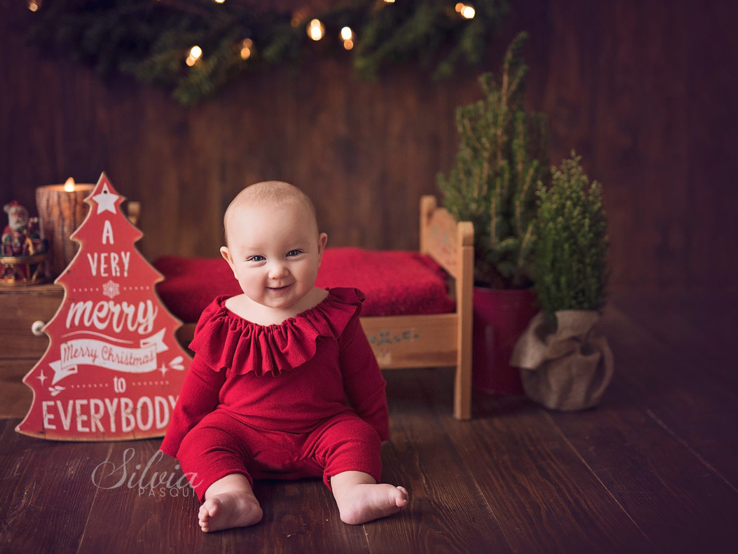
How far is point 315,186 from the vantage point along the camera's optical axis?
2.95 m

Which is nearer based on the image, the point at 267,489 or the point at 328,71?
the point at 267,489

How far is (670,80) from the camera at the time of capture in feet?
9.89

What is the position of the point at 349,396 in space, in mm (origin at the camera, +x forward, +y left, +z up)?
(1736, 47, -280)

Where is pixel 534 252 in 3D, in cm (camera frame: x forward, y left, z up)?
(216, -48, 7)

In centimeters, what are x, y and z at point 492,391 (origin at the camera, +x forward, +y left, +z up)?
(221, -37, -34)

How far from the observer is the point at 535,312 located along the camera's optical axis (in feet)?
7.06

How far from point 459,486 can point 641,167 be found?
6.33 feet

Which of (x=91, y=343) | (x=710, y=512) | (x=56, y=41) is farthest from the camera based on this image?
(x=56, y=41)

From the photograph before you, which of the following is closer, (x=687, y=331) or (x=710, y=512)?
(x=710, y=512)

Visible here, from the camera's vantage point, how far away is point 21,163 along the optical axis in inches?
108

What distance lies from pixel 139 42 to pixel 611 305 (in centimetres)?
209

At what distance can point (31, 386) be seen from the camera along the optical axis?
184 cm

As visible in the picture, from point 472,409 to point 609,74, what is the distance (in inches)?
63.1

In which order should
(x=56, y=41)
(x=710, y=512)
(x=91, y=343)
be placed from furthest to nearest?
(x=56, y=41)
(x=91, y=343)
(x=710, y=512)

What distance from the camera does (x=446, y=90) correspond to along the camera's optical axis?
2893mm

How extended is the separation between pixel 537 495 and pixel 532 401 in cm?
58

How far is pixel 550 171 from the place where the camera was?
224 centimetres

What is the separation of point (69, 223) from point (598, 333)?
71.6 inches

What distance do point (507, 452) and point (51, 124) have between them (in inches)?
79.7

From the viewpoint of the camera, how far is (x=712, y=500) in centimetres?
159

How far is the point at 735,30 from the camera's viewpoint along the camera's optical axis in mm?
2989

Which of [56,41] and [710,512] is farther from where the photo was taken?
[56,41]
